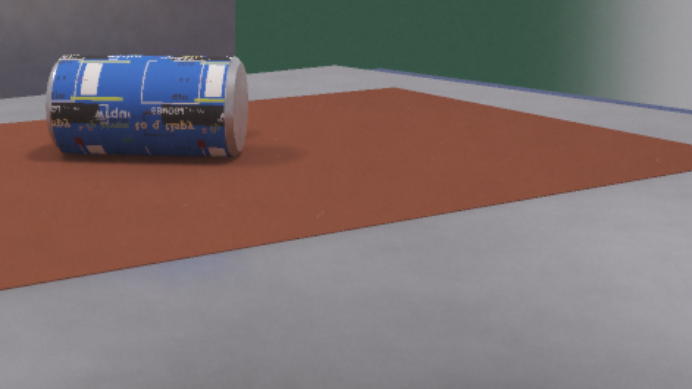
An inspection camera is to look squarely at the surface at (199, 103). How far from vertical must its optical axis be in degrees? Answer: 78
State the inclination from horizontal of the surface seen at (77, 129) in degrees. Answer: 69
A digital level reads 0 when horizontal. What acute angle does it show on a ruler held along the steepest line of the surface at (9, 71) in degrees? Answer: 90
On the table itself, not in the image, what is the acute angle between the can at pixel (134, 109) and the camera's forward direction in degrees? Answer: 86
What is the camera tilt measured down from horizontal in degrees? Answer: 14
